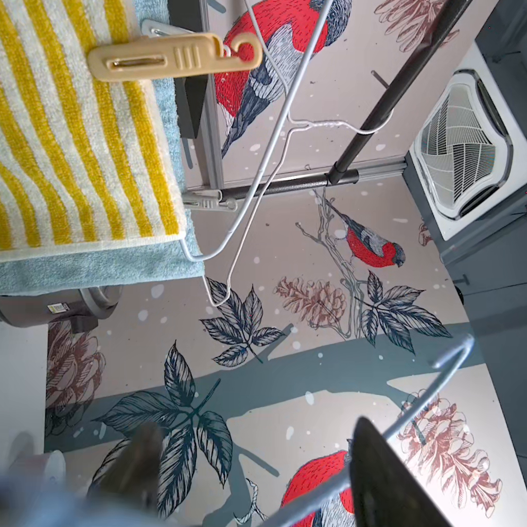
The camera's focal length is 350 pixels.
Q1. lateral offset of the light-blue towel at (154,263) from the gripper fingers?
A. 11.1 centimeters right B. 11.1 centimeters left
A1. B. 11.1 centimeters left

Q2. Approach-axis distance from fingertips to the light-blue towel at (154,263), please.
A. 41.4 centimeters B. 27.2 centimeters C. 63.0 centimeters
A2. B. 27.2 centimeters

